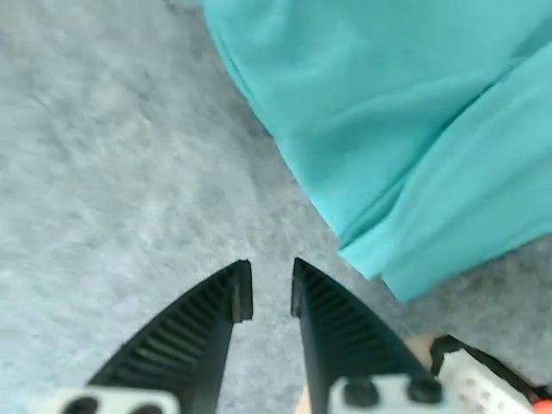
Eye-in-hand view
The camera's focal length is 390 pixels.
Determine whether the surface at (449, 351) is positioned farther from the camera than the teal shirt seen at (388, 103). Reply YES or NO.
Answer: YES
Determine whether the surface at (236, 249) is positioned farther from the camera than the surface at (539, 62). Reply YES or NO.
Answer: YES
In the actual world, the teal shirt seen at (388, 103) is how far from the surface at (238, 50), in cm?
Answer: 6
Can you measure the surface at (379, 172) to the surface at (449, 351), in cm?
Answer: 9
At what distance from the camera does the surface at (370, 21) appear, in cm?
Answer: 13
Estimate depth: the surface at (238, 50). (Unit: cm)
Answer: 13
